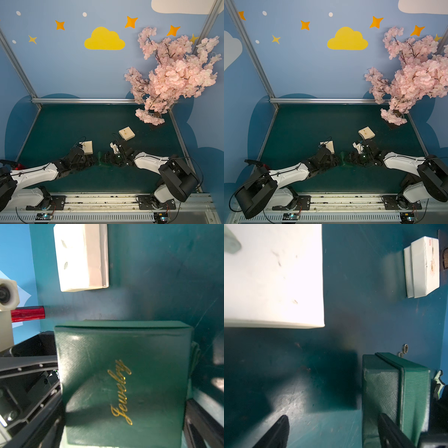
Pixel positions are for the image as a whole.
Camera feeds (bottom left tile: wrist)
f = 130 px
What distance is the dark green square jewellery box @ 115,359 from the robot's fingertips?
4.3 cm

